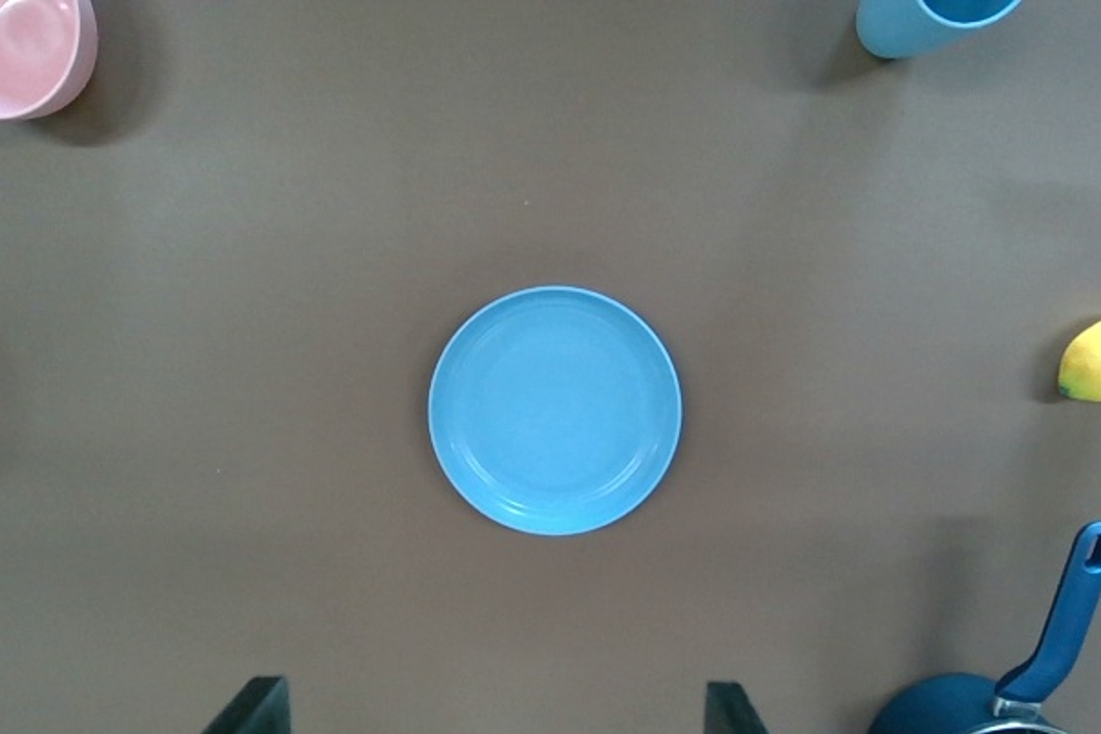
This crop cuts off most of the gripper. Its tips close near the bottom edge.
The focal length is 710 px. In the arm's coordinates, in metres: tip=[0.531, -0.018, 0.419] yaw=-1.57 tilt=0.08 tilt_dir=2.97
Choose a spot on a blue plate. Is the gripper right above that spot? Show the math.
Blue plate: at (555, 387)
Spot straight below the gripper: (539, 412)
Offset right in the picture ≈ 0.014 m
Offset up in the picture ≈ 0.020 m
Picture right, in the arm's axes = (cos(yaw), sin(yaw)) = (cos(-1.57), sin(-1.57)) = (0.001, -1.000)
Picture up, in the arm's axes = (-sin(yaw), cos(yaw)) = (1.000, 0.001)
Move = offset right × picture right + offset up × picture up = 0.014 × (0.001, -1.000) + 0.020 × (1.000, 0.001) = (0.020, -0.014) m
New position = tip + move = (0.531, -0.018) + (0.020, -0.014) = (0.551, -0.032) m
Length of the move = √(0.020² + (-0.014)²) = 0.024 m
Lined up (within 0.02 m)? 0.024 ≥ 0.02, so no
